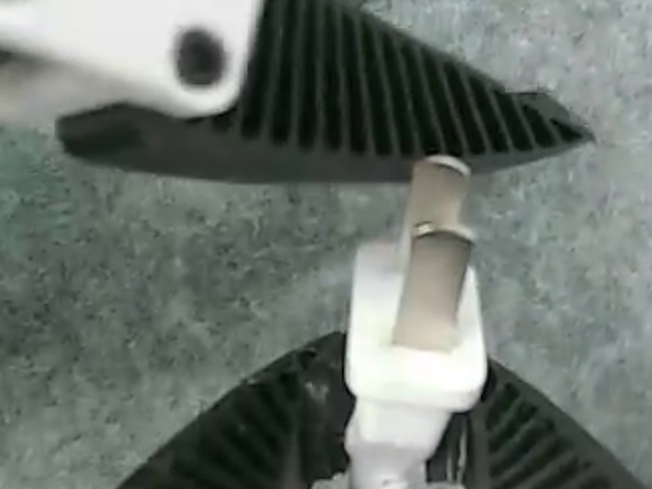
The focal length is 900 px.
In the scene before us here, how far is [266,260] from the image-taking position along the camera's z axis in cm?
25.1

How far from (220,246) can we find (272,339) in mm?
29

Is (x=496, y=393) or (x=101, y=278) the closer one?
(x=496, y=393)

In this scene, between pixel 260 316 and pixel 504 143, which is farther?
pixel 260 316

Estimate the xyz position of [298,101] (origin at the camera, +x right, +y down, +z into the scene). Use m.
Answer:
(-0.003, -0.015, 0.096)

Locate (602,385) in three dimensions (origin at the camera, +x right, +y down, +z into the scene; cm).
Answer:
(8.0, 4.1, 25.5)

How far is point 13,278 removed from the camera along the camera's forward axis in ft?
0.805

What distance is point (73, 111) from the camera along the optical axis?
0.300 feet

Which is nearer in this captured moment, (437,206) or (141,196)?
(437,206)

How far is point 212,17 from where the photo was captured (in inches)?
3.25

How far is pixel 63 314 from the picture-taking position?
9.66 inches

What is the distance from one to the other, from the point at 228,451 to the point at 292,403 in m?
0.012

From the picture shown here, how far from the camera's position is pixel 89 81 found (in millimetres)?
80

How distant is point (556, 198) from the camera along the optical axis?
10.30 inches

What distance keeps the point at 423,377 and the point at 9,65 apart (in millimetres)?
59

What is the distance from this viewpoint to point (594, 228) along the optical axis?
10.29 inches

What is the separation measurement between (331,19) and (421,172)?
0.80 inches

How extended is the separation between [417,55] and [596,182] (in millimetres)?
172

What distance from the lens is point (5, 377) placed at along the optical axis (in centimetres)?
24.2

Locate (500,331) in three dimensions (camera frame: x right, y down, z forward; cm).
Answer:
(4.9, 2.5, 25.5)

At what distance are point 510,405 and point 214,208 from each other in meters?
0.149
